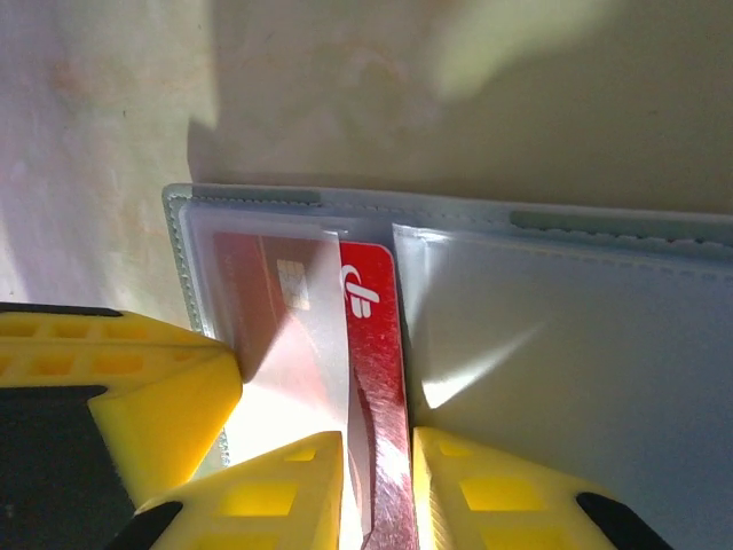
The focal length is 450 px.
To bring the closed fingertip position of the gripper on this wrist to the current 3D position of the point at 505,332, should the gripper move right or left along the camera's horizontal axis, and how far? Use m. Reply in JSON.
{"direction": "right", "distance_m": 0.021}

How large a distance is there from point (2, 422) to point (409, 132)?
88mm

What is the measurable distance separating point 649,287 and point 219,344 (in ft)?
0.335

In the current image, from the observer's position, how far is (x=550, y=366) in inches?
2.88

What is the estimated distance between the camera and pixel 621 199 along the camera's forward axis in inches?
2.41

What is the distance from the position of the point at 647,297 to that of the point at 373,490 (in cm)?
7.5

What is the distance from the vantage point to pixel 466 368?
0.269 feet

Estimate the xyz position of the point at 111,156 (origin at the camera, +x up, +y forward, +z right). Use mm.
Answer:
(41, 154, -90)

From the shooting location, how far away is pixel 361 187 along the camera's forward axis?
8.9 centimetres

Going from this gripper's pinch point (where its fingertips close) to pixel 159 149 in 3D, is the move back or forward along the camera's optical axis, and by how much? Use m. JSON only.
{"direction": "forward", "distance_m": 0.039}

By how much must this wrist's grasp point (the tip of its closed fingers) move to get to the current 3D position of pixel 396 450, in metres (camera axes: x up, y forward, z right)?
(-0.001, 0.003, 0.004)

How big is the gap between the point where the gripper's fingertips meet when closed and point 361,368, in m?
0.017

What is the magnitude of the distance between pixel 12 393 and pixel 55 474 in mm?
18

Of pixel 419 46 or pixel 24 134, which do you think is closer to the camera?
pixel 419 46

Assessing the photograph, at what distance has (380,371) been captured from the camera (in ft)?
0.302

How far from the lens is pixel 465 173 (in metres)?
0.074

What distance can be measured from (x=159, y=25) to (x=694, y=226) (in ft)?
0.411

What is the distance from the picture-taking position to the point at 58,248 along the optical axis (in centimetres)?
22.2

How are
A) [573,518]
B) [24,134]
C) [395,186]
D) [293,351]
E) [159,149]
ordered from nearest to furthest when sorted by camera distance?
[573,518]
[395,186]
[293,351]
[159,149]
[24,134]

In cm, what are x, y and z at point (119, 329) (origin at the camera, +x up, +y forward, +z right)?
(-1.4, 11.8, -6.7)

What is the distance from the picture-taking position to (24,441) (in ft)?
0.263

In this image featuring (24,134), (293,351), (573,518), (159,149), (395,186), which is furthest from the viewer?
(24,134)

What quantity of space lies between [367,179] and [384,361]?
3.7 centimetres

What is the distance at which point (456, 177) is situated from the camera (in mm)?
76

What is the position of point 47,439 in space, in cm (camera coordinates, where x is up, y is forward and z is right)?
(-3.0, 8.2, -6.0)

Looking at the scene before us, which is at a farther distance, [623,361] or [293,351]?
[293,351]

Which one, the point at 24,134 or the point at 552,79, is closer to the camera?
the point at 552,79
